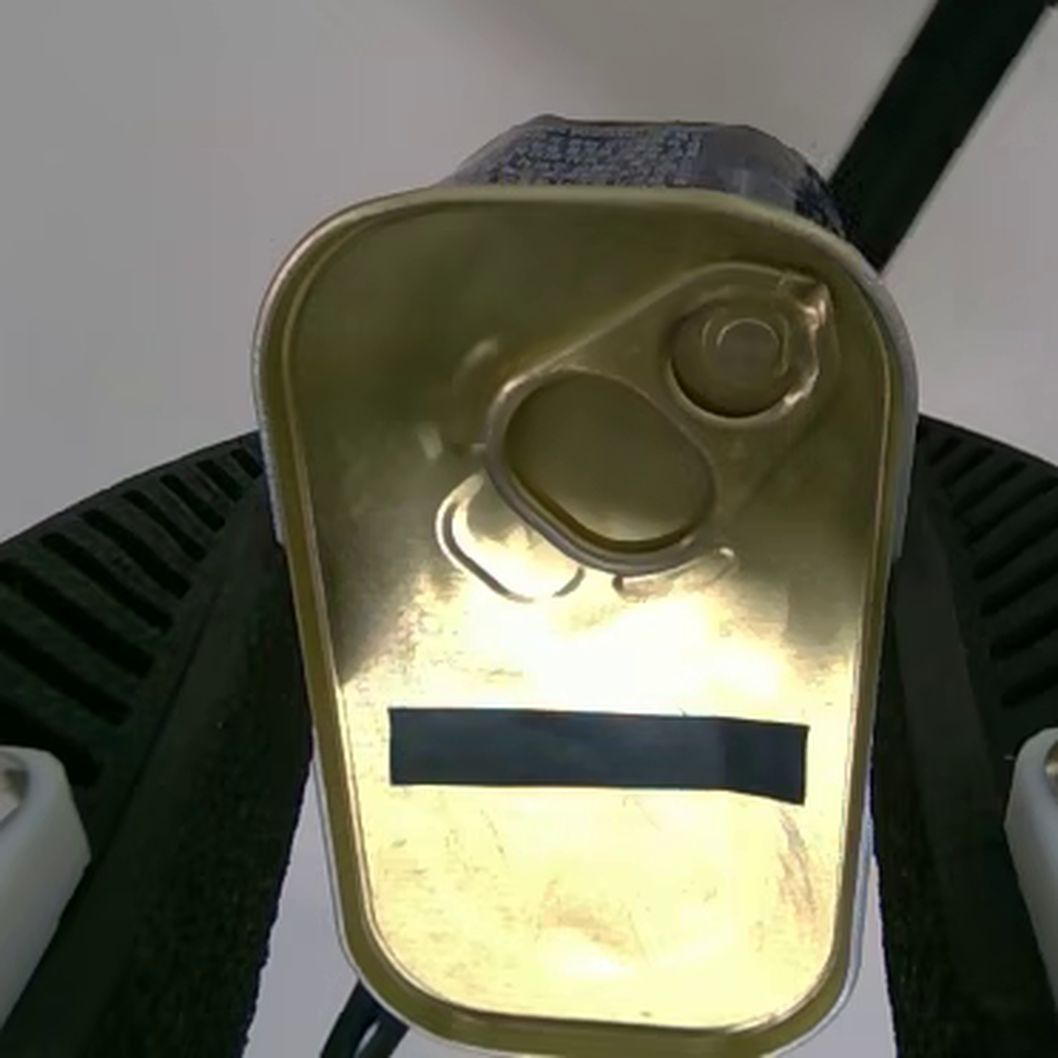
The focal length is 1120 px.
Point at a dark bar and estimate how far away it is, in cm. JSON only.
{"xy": [442, 746], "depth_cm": 10.3}
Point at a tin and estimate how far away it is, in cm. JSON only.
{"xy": [587, 430], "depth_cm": 9.5}
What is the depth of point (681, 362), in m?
0.093
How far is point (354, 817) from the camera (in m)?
0.105
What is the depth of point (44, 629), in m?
0.082
